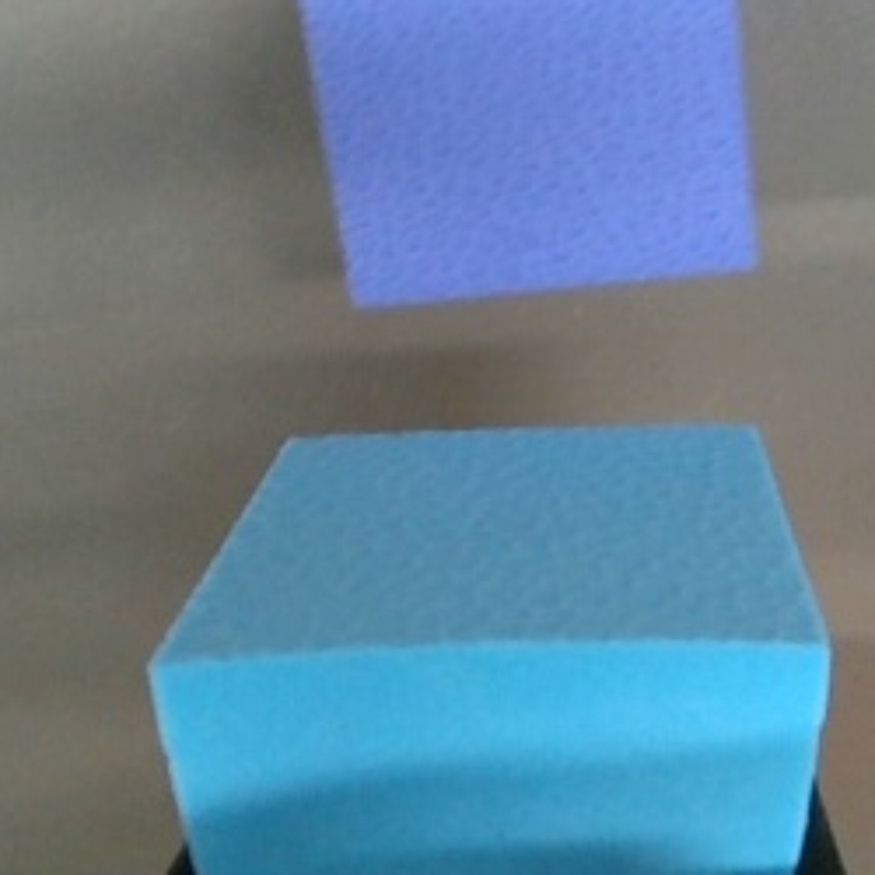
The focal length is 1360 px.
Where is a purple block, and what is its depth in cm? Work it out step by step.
Location: (523, 71)
Edge pixels: (317, 99), (742, 57)
Size in the image = sqrt((742 - 317)^2 + (99 - 57)^2) = 427 px
True size ≈ 5.9 cm
Distance from the camera = focal length * true size / size in the image = 1360 * 5.9 / 427 = 18.8 cm
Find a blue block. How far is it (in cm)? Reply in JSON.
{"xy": [498, 719], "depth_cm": 12.1}
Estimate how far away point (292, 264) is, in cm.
26.2
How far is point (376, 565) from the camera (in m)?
0.14
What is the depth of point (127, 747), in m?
0.30
